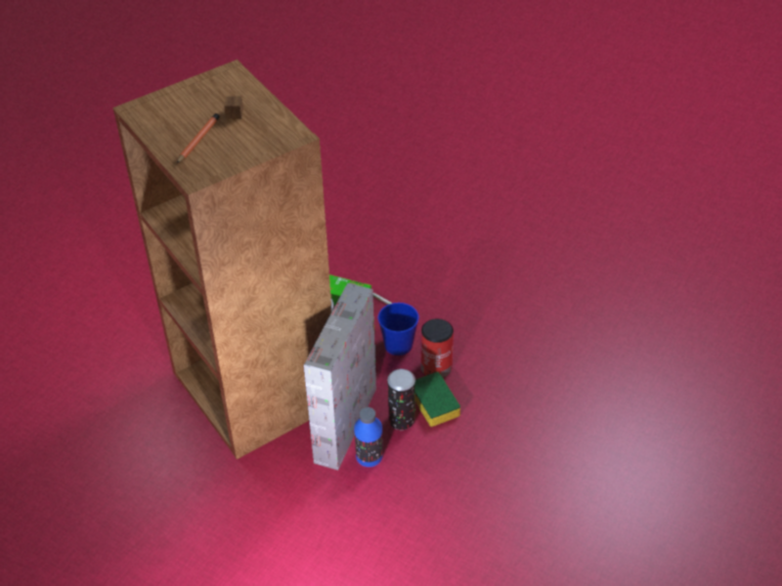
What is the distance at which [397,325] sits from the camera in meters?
2.52

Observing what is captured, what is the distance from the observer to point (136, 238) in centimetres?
276.3

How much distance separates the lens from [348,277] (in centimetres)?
266.4

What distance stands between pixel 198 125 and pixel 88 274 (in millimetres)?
861

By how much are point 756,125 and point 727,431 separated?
1.01m

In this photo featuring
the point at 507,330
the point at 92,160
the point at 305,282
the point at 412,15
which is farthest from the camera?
the point at 412,15

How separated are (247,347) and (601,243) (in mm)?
983

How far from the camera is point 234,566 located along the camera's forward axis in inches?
84.73

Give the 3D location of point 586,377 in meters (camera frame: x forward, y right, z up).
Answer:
(2.452, 0.408, -0.176)

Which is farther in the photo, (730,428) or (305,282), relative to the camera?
(730,428)

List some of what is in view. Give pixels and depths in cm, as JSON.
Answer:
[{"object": "sponge", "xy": [436, 399], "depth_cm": 237.6}, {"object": "cup", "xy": [398, 327], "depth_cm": 252.5}]

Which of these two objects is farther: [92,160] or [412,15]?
[412,15]

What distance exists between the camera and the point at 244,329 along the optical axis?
2.09 meters

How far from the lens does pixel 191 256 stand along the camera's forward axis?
204.9 cm

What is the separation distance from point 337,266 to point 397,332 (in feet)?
1.08

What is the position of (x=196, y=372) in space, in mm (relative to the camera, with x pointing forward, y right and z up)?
(2453, -404, -166)

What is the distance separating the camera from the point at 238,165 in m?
1.87

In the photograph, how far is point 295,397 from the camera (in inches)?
90.95
